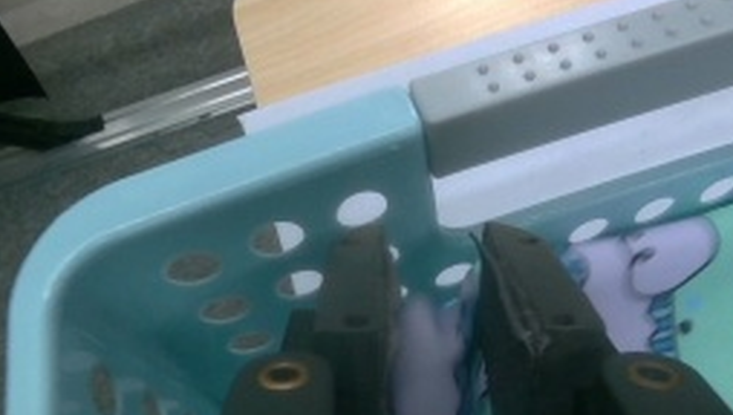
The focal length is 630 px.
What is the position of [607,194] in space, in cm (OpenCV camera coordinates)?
(4.8, -0.2, 12.4)

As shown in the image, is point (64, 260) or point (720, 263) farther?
point (720, 263)

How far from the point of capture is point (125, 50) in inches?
47.28

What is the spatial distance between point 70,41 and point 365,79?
120.3 centimetres

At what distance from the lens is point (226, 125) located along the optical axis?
1.068 meters

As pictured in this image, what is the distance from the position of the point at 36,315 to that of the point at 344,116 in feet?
0.180

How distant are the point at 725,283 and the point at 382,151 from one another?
0.070m

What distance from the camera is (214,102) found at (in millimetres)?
1094

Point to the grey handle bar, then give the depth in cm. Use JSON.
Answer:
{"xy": [653, 59], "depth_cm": 10.0}

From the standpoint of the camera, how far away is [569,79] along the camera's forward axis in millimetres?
99

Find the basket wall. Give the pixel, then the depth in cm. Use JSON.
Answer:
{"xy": [194, 252], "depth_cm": 10.3}

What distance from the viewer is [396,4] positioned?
10.36 inches

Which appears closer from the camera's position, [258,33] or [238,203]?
[238,203]

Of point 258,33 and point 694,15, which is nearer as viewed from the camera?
point 694,15

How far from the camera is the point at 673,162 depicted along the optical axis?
0.416ft

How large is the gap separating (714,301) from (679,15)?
52 millimetres

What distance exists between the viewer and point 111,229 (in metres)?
0.095

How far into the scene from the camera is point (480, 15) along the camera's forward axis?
0.254 metres

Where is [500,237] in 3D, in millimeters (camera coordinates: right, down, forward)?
(21, 5, 99)
